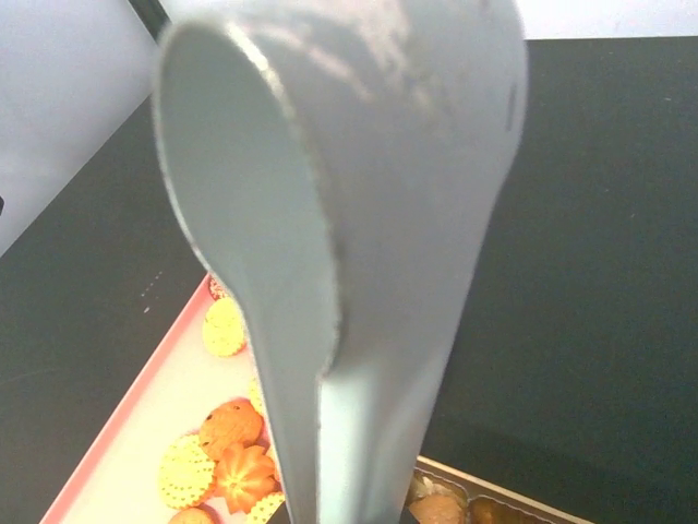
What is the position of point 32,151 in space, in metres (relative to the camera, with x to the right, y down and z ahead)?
(-0.438, -0.153, 0.635)

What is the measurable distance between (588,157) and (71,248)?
0.532 metres

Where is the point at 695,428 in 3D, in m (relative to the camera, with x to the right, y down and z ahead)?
(0.185, 0.089, 0.255)

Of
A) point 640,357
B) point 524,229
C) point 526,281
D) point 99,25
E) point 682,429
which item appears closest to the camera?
point 682,429

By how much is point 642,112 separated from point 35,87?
71.5 centimetres

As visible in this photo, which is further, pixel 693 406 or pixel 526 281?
pixel 526 281

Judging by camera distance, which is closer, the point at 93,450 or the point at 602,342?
the point at 602,342

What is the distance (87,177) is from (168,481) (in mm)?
451

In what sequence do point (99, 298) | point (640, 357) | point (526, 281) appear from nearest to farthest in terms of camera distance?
point (640, 357)
point (526, 281)
point (99, 298)

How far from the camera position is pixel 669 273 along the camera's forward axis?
307mm

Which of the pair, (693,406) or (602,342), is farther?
(602,342)

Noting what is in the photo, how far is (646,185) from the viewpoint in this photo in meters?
0.348

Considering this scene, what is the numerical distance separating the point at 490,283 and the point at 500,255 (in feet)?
0.079

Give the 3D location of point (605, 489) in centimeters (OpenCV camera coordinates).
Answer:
(13.6, 12.0, 25.1)

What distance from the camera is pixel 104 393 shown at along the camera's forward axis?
0.389 metres

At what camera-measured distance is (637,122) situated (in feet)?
1.259

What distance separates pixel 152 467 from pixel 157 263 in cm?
20.1

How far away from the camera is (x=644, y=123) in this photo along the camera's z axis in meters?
0.381

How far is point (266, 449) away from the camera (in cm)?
30.9

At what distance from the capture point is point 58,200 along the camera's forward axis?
1.955ft

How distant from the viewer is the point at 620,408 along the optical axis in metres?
0.271

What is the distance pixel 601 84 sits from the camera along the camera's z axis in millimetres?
421

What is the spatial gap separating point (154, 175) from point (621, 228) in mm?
486
